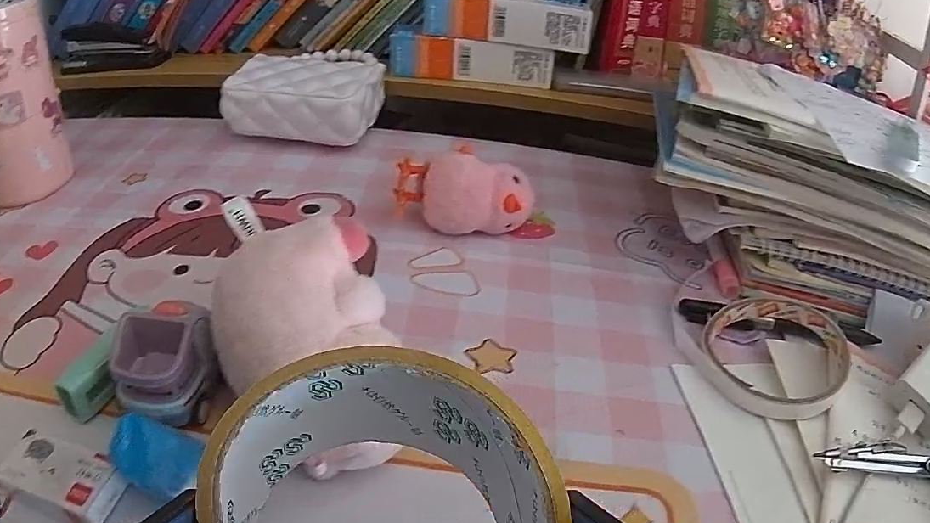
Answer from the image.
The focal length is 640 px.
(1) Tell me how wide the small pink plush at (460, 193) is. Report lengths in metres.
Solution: Somewhere near 0.051 m.
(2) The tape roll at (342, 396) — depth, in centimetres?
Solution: About 15.2 cm.
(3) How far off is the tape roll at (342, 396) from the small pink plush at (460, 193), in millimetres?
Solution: Around 257 mm, point to point.
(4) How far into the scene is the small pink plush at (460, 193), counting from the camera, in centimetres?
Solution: 37.8 cm from the camera.
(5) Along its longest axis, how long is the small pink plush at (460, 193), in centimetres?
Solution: It's about 8.9 cm long.
